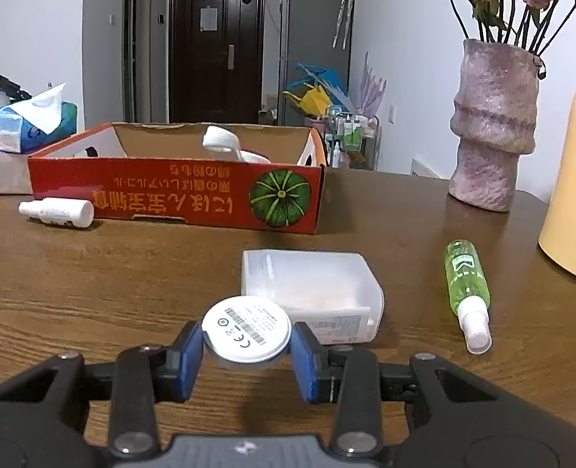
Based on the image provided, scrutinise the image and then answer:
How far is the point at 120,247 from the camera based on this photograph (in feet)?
1.070

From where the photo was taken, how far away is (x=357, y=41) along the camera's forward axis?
2.522 metres

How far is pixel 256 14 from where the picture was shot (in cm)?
406.4

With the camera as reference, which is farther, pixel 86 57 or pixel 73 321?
pixel 86 57

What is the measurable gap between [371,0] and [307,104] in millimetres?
880

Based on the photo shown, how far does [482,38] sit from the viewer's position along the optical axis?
426 mm

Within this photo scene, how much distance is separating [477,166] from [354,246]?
27.2 cm

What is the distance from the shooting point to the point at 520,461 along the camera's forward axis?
46 mm

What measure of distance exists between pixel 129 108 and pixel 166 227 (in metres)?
3.520

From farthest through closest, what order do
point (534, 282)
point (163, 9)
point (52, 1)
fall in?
point (163, 9), point (52, 1), point (534, 282)

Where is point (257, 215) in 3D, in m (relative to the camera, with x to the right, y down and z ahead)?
(-0.030, -0.018, 0.372)

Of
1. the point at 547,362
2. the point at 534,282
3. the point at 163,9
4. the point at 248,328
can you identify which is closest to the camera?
the point at 248,328

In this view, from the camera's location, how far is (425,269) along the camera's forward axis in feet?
1.098

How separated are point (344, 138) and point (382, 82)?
1.361 ft

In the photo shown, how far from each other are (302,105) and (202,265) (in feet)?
8.153

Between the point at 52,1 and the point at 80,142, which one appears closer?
the point at 80,142

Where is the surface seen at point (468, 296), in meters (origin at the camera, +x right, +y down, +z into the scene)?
(0.132, 0.044, 0.252)

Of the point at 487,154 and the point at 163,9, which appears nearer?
the point at 487,154

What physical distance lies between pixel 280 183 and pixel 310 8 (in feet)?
9.284

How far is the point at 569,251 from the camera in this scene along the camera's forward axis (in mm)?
343

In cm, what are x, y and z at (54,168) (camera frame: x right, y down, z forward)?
(-25.0, -7.3, 35.1)

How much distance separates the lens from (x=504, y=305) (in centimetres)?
28.5

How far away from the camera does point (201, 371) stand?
0.666 feet
